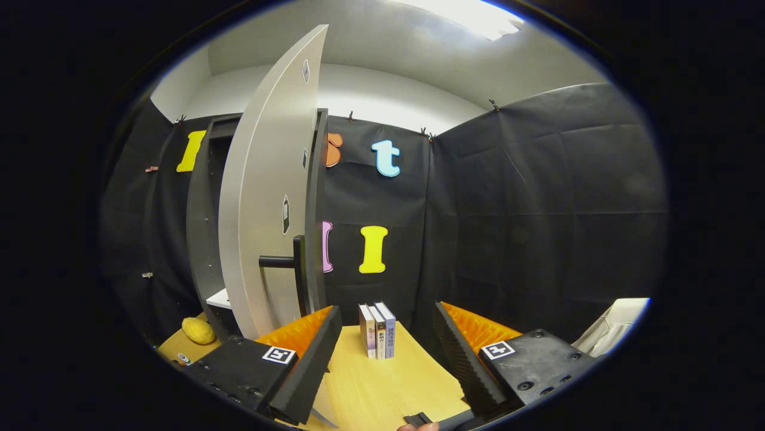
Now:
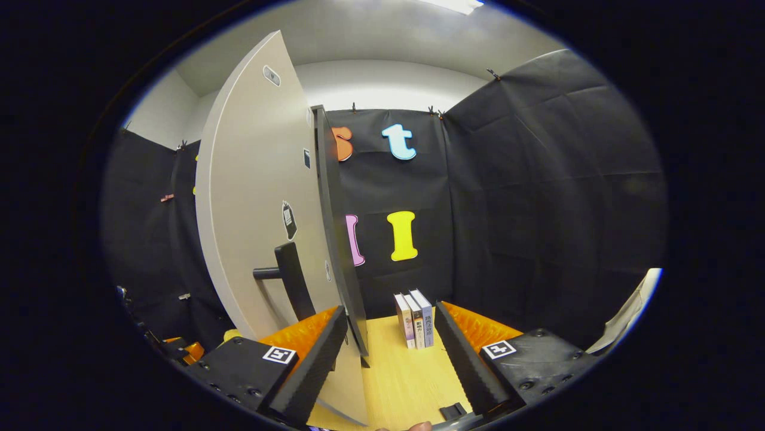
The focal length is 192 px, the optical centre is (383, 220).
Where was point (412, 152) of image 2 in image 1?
[396, 170]
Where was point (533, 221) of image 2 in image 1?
[502, 249]
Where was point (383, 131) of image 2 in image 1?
[373, 145]
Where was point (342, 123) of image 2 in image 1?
[337, 130]
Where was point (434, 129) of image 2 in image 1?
[421, 151]
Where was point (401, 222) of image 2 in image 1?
[374, 236]
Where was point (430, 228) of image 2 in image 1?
[400, 246]
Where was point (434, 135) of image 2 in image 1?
[421, 157]
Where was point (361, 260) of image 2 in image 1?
[329, 267]
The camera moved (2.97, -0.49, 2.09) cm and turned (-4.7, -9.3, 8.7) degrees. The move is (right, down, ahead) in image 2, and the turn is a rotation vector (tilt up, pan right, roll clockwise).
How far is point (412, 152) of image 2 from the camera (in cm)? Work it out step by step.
Match in image 1: (396, 170)
Lens distortion: too large to triangulate
Estimated depth ≈ 109.8 cm
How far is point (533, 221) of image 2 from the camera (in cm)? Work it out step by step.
Match in image 1: (502, 249)
Lens distortion: too large to triangulate
Estimated depth ≈ 59.7 cm
